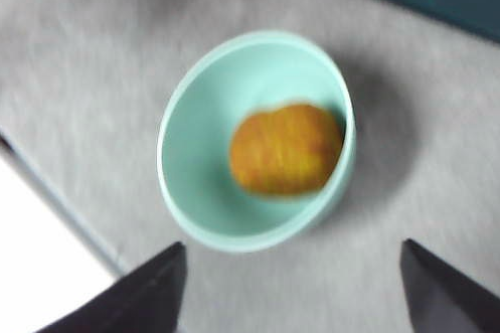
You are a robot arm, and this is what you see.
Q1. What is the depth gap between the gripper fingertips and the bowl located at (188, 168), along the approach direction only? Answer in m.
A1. approx. 0.15 m

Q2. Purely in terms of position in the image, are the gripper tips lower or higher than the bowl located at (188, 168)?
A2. lower

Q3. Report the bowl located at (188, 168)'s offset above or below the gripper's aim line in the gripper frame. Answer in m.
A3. 0.04 m down

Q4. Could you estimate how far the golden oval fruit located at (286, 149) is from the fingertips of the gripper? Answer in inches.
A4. approx. 5 in

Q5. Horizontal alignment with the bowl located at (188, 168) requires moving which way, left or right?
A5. left

